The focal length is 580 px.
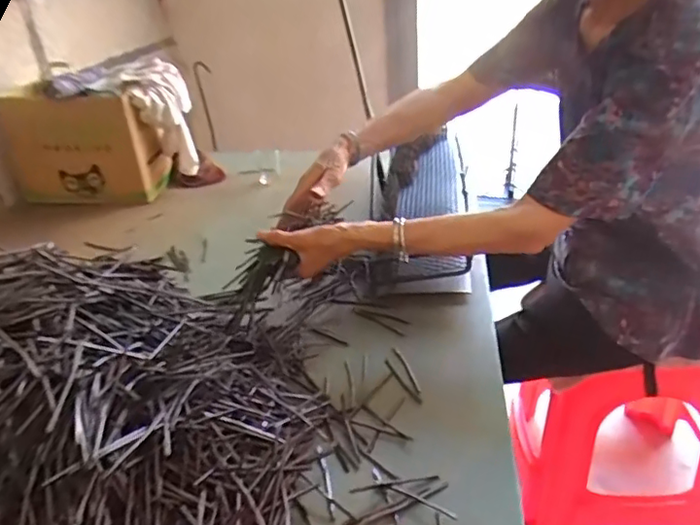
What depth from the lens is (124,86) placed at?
1.278 m

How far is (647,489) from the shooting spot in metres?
1.329

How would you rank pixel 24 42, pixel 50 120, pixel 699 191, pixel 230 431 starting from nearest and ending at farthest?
pixel 230 431
pixel 699 191
pixel 50 120
pixel 24 42

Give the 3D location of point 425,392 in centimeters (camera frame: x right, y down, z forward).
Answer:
(9.5, 16.3, 72.8)

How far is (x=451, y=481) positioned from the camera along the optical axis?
60.4cm

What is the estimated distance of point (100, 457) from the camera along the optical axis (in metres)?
0.487

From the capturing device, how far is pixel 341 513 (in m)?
0.571

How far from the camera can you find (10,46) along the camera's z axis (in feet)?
4.810

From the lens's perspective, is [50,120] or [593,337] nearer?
[593,337]

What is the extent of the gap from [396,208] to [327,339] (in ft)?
1.159

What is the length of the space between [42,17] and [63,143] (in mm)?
464

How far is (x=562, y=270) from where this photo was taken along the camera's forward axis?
3.301 feet

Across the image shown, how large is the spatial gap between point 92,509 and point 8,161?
1.100m

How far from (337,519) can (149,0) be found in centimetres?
207.1

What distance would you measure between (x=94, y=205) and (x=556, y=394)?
3.572ft

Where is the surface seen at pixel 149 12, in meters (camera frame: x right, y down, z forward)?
(-0.732, -0.916, 2.170)

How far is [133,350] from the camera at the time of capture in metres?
0.619

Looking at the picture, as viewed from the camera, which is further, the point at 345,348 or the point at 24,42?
the point at 24,42

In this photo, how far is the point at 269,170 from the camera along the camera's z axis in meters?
1.537

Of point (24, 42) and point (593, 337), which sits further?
point (24, 42)

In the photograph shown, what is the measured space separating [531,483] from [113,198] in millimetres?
1123

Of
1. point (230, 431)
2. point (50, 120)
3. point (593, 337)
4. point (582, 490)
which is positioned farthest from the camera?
point (50, 120)

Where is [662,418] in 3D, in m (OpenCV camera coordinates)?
(0.818, 0.409, 1.481)
